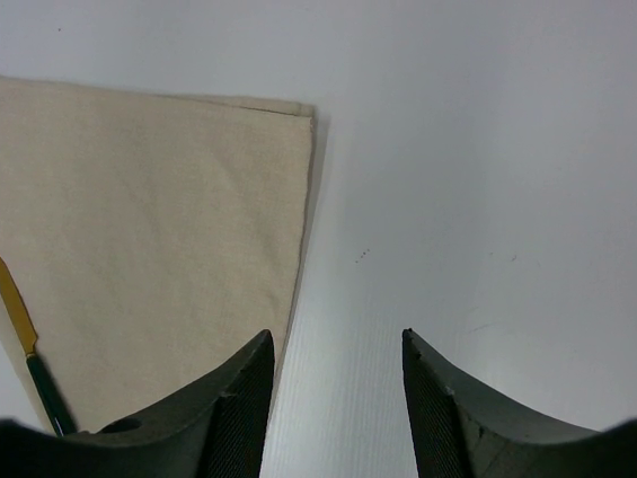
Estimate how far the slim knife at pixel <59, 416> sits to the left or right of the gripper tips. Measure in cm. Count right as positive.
-23.9

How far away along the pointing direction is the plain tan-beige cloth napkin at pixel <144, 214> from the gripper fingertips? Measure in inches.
7.7

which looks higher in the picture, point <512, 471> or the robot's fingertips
the robot's fingertips

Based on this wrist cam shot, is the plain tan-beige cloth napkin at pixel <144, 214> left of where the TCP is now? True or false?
true

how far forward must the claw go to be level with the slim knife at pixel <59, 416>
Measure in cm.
6.8

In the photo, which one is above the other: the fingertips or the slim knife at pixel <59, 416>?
the fingertips

